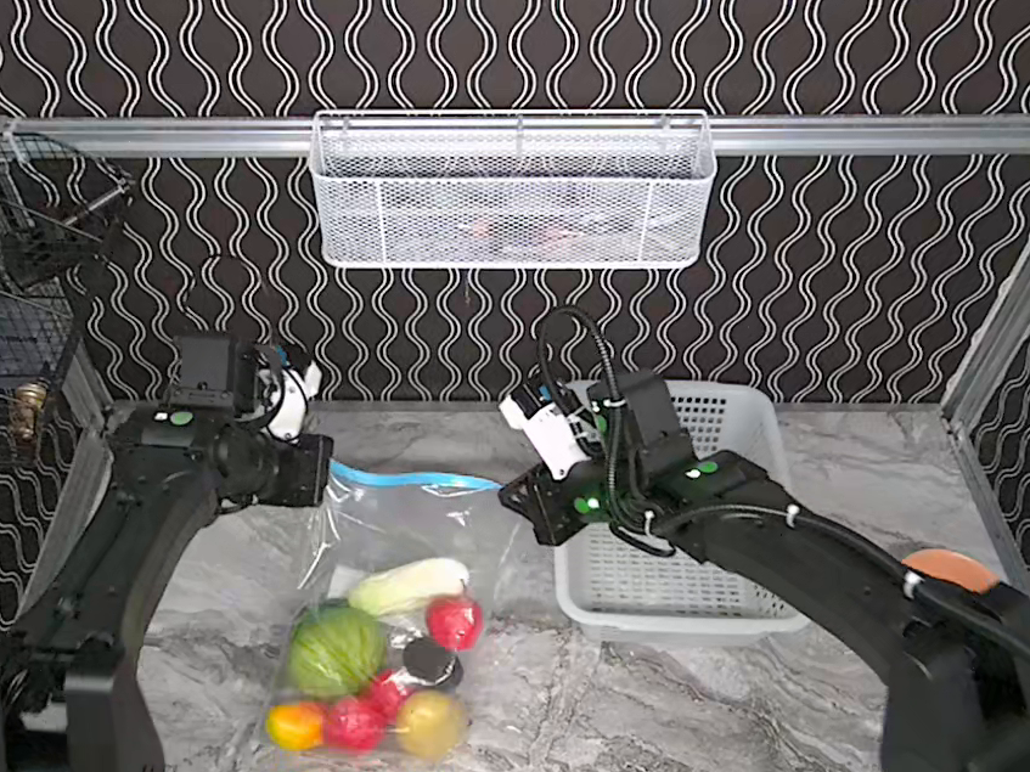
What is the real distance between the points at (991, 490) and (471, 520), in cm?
75.0
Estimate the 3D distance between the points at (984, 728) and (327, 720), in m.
0.574
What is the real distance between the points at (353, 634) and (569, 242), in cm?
44.8
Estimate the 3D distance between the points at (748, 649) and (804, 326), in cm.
44.2
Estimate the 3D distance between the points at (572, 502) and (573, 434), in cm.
6.1
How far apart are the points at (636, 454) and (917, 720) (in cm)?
28.6
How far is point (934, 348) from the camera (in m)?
1.201
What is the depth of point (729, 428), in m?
1.143
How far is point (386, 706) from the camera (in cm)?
87.6
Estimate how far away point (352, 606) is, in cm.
94.3
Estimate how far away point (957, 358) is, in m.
1.201
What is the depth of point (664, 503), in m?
0.685
